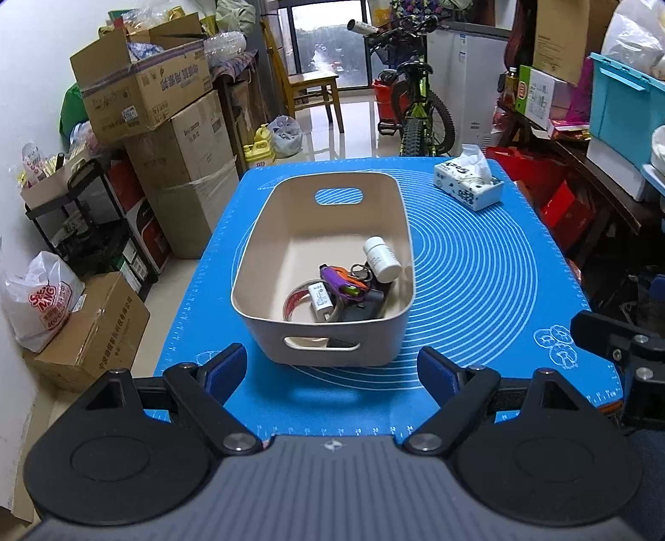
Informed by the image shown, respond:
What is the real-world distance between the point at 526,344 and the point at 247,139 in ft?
5.586

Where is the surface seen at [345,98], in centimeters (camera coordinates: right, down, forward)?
(13.4, -177.8, 292.7)

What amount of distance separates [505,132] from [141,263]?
5.543 ft

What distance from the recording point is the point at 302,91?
212.3 cm

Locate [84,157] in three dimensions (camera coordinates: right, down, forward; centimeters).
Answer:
(-83.5, -38.3, 77.0)

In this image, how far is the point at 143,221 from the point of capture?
111.6 centimetres

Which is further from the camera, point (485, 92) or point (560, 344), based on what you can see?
point (485, 92)

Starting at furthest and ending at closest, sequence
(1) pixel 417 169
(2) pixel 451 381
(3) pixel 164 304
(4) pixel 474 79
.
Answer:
(4) pixel 474 79 > (3) pixel 164 304 > (1) pixel 417 169 > (2) pixel 451 381

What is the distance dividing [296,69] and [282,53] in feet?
1.531

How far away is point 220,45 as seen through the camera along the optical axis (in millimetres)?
1054

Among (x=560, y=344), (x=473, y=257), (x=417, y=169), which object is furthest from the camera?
(x=417, y=169)

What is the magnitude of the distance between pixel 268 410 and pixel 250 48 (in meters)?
2.078

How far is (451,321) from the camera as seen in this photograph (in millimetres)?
417

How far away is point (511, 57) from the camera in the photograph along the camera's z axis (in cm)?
100.8

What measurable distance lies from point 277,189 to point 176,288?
0.891 m

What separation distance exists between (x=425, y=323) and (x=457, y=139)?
151.7cm

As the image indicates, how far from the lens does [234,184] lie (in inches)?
53.35

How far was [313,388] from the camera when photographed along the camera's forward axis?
37.0 cm

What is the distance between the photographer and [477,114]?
4.552 feet

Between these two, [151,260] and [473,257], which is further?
[151,260]

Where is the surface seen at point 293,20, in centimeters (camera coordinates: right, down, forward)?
(-38.4, -243.2, 236.5)

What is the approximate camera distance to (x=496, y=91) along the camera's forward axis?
49.76 inches

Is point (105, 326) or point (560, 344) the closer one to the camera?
point (560, 344)
